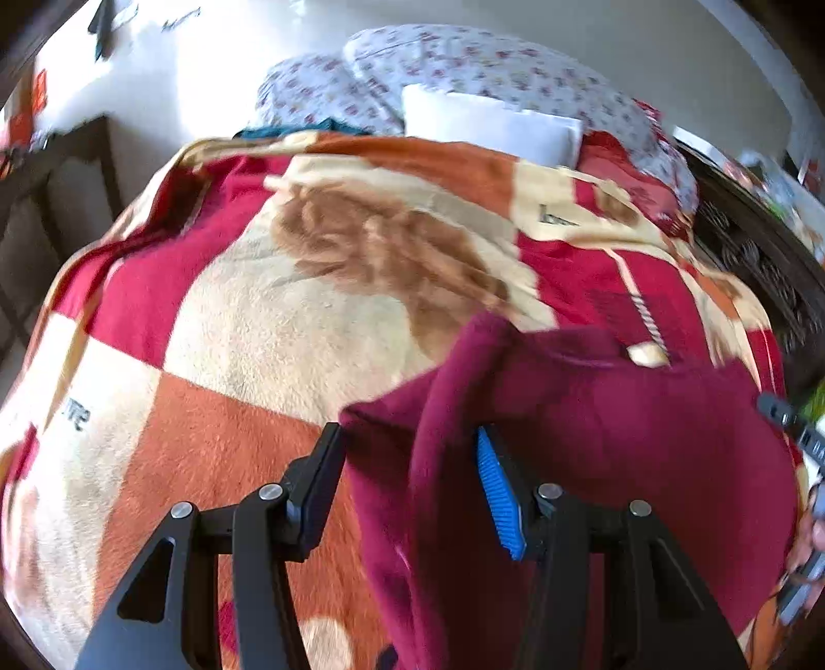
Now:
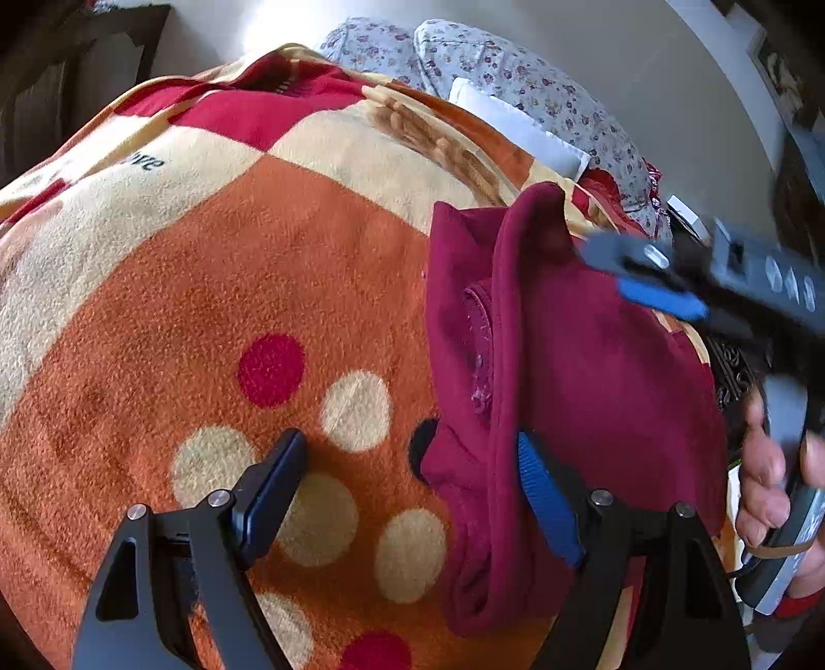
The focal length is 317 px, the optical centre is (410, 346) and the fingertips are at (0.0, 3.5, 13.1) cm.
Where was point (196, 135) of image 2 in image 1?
[105, 357]
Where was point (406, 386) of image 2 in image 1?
[364, 620]
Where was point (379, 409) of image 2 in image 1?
[340, 646]
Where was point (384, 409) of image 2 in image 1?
[346, 646]
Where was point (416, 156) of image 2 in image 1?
[322, 294]
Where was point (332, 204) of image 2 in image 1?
[236, 433]
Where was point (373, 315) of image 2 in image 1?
[313, 561]
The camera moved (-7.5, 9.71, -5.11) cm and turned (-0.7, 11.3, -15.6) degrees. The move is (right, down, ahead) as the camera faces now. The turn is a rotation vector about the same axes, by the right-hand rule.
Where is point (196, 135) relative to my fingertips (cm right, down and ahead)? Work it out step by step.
Match in image 1: (105, 357)
Lens distortion: too large to triangulate
Depth by eye ≈ 15.0 cm
Right of the camera ≈ -15.5 cm
Down from the camera ≈ -15.3 cm
From the fingertips = (right, down, depth) - fingertips = (-15.5, -15.3, 15.0) - (0.0, 3.5, 13.1) = (-15.5, -18.8, 1.9) cm
Would closing now pinch that exact spot? no
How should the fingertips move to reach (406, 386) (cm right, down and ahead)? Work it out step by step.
Match in image 1: (364, 620)
Lens distortion: too large to triangulate
Depth by eye ≈ 14.8 cm
Right of the camera = (x - centre x) * depth / focal length = (406 - 410) * 14.8 / 317 = -0.2 cm
Down from the camera = (y - centre y) * depth / focal length = (386 - 346) * 14.8 / 317 = 1.9 cm
From the fingertips = (right, down, depth) - fingertips = (-0.2, 1.9, 14.8) - (0.0, 3.5, 13.1) = (-0.2, -1.6, 1.7) cm
Would closing now pinch that exact spot? no
